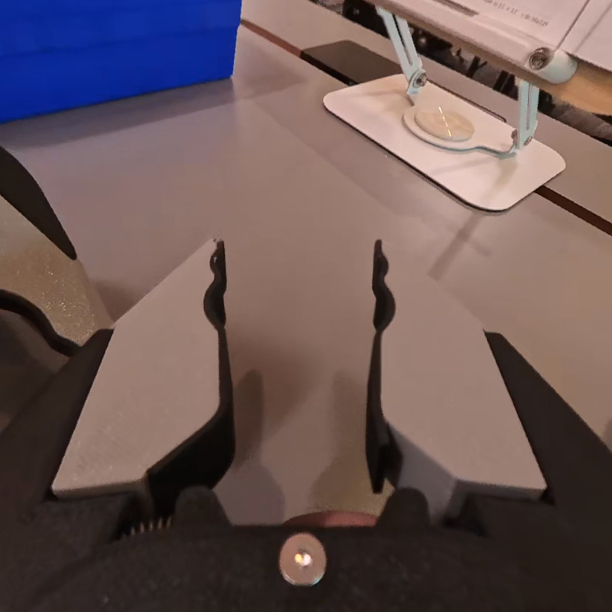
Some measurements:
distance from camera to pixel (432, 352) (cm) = 9
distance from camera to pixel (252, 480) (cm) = 19
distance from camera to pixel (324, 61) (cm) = 49
